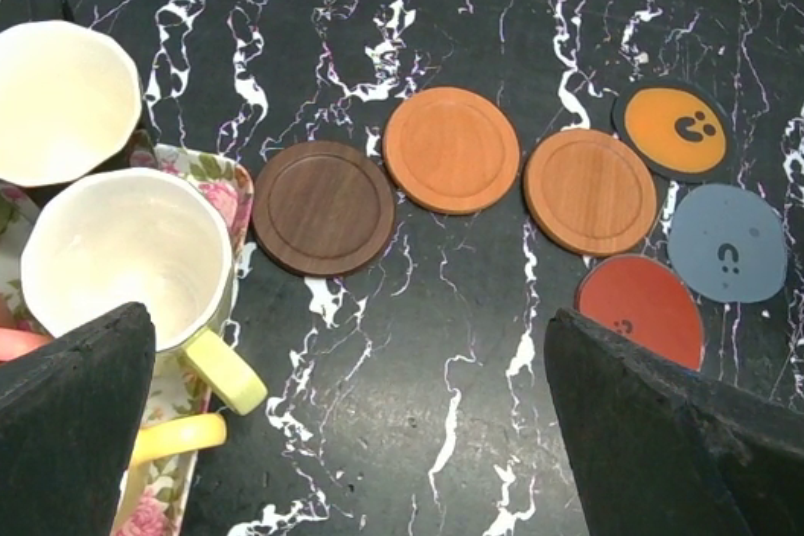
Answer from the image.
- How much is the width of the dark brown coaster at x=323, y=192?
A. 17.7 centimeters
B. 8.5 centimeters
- B
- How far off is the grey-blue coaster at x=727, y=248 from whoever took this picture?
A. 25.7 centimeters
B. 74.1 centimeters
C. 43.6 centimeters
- C
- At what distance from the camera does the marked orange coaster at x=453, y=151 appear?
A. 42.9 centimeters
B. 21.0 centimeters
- A
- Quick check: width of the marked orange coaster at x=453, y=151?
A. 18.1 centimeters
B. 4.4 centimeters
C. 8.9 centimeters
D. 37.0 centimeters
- C
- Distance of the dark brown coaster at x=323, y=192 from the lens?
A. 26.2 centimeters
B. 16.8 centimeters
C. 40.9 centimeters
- C
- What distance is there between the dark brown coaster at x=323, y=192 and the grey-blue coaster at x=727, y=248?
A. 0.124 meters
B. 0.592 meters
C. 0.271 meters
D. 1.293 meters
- C
